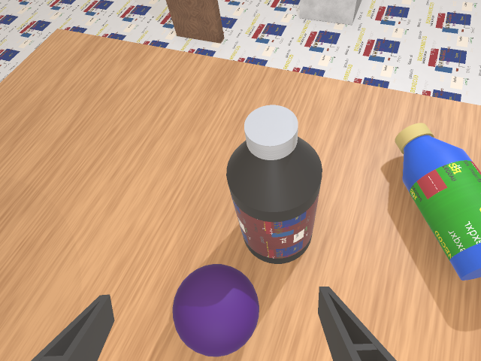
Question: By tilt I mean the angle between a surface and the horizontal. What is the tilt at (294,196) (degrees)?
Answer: 57

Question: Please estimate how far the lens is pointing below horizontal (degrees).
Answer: 57

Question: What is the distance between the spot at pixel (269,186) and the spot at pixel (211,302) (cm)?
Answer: 8.7

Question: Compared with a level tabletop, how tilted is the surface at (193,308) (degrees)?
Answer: 22

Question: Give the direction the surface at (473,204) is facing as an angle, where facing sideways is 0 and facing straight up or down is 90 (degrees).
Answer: 76

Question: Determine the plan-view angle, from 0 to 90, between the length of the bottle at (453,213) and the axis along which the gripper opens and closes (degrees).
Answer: 79

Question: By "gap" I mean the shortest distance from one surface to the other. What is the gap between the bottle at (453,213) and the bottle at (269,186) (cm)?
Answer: 8.7

